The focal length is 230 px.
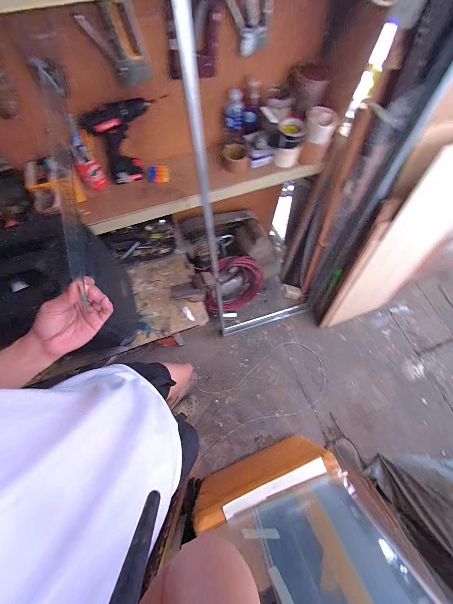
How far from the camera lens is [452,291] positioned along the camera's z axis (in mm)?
1539

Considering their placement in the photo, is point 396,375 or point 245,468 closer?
point 245,468

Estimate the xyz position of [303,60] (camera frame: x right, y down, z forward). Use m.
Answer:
(0.229, -0.718, 0.683)

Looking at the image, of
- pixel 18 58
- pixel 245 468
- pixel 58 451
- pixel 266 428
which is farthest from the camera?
pixel 266 428

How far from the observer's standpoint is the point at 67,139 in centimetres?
66.8

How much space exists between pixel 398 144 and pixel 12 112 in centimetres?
104.1

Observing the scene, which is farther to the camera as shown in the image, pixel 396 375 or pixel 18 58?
pixel 396 375

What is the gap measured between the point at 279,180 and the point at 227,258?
391 mm

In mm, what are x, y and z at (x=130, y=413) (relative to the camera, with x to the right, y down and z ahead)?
(-165, 191, 393)

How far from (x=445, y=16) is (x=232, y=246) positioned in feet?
2.676

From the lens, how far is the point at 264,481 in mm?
837

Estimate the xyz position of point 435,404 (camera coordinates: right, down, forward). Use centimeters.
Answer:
(119.4, 58.6, 131.2)

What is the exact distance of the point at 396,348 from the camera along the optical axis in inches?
56.74

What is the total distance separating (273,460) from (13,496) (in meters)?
1.057

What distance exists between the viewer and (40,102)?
0.596 m

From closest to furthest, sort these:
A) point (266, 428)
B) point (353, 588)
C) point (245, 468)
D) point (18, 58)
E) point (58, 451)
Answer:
point (58, 451) < point (18, 58) < point (353, 588) < point (245, 468) < point (266, 428)

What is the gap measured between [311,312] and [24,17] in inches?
59.52

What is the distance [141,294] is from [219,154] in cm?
58.0

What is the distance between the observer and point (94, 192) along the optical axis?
0.783m

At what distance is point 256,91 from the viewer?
2.312 feet

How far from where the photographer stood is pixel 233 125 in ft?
2.545

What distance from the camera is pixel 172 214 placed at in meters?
0.844

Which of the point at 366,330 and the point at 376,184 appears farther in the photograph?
the point at 366,330
